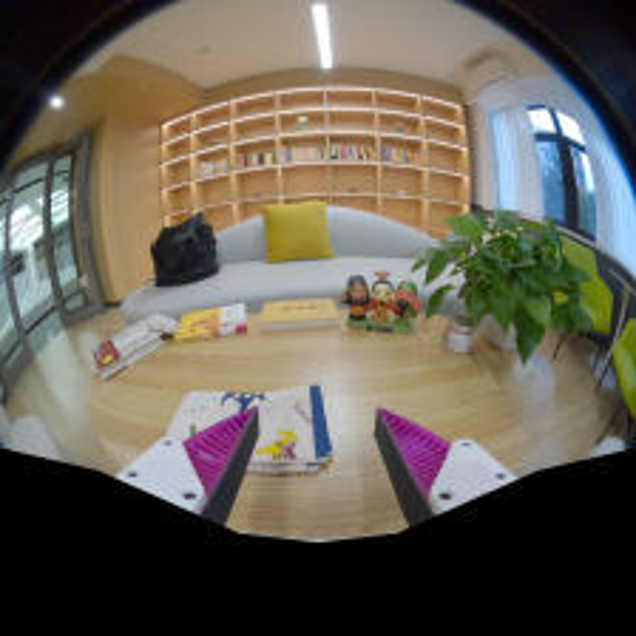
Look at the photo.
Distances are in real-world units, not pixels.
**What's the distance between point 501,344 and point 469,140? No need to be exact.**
3.2m

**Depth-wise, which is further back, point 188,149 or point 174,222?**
point 174,222

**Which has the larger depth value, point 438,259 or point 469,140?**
point 469,140

